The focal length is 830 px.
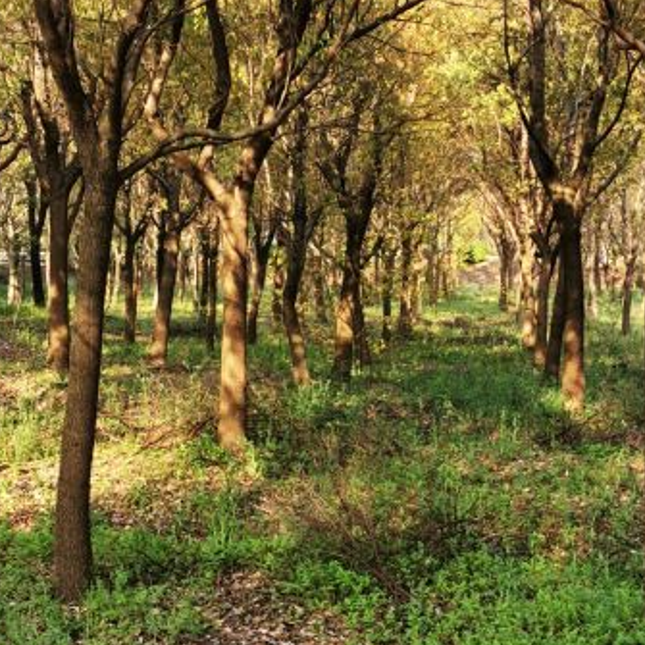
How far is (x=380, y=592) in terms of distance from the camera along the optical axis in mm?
7758

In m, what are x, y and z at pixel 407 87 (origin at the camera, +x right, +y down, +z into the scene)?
(1.83, -5.13, 18.17)

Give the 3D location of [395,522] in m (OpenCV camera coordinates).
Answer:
(0.80, 2.21, 9.23)

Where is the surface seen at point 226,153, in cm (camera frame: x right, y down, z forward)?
(-225, -392, 1904)

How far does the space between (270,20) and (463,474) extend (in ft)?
23.2

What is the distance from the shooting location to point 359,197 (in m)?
18.6

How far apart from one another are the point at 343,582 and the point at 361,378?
34.4 ft

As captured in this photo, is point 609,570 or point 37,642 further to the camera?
point 609,570

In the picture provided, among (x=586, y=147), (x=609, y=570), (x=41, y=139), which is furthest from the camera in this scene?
(x=41, y=139)

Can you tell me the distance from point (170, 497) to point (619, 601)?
5337mm

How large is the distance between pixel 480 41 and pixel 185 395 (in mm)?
9755

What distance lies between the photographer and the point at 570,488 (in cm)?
1066

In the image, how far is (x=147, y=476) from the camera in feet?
35.8

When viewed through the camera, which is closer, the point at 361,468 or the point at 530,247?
the point at 361,468

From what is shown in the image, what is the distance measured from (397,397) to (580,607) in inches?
348

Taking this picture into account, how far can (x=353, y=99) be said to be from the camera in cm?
1732

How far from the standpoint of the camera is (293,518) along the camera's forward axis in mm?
9259

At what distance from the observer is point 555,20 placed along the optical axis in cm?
1708

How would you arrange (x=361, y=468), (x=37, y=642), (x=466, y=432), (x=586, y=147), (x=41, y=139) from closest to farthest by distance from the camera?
(x=37, y=642)
(x=361, y=468)
(x=466, y=432)
(x=586, y=147)
(x=41, y=139)

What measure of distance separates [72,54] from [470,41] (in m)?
13.1

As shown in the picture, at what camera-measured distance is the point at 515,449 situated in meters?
12.4

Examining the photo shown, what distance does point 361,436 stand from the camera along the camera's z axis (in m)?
12.6
